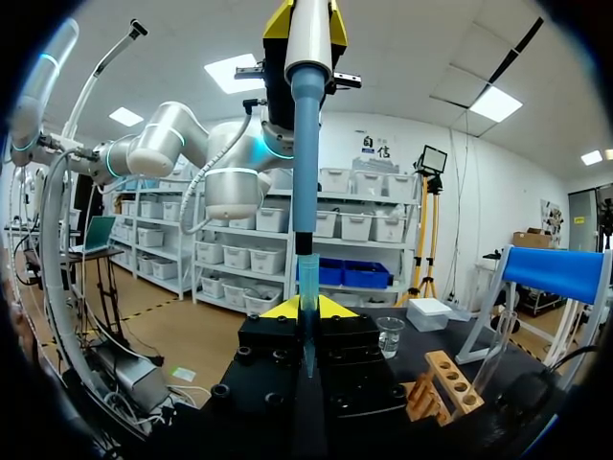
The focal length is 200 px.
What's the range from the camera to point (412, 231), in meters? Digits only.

2.09

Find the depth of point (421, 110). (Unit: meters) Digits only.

2.02

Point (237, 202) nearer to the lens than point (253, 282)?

yes

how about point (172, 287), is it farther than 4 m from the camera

no

